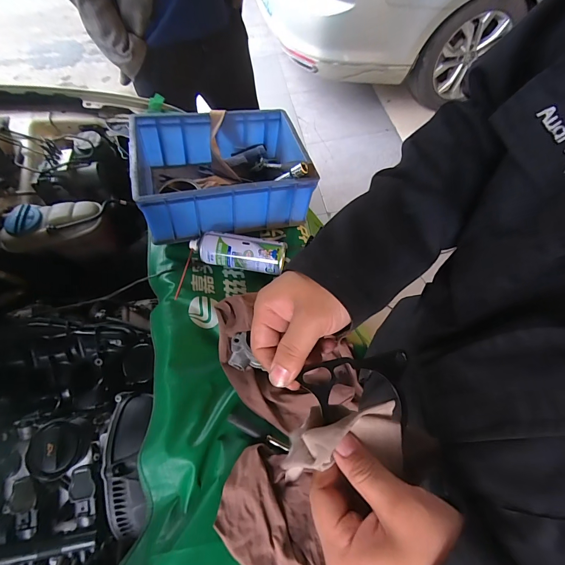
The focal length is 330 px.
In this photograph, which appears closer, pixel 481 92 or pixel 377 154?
pixel 481 92

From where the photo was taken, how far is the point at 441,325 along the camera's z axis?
297 mm

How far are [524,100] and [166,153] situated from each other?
0.715 m

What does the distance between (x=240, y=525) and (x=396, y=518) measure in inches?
12.53

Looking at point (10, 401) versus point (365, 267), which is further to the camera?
point (10, 401)

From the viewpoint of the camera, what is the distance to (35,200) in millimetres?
805

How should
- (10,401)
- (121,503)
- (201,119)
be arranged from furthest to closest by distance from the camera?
1. (201,119)
2. (10,401)
3. (121,503)

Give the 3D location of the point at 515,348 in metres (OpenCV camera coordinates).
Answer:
(0.144, 0.041, 0.205)

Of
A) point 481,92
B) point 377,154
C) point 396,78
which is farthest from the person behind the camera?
point 377,154

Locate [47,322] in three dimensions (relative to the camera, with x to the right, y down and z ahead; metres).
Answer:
(-0.440, 0.075, 0.618)

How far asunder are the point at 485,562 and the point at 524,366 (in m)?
0.107

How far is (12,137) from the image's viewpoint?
827 millimetres

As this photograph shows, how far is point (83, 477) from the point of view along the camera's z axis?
1.661ft

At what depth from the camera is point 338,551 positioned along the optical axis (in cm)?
19.7

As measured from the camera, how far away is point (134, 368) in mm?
621

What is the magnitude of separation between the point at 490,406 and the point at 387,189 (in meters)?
0.181

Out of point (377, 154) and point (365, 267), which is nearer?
point (365, 267)

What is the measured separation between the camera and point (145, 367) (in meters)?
0.627

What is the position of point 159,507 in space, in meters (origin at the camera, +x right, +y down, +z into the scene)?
(-0.177, 0.322, 0.473)

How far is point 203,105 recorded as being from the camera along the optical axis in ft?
4.224

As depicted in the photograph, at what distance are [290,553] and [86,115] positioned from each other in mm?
1057

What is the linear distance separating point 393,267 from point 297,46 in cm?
188.7

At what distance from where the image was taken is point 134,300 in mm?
776
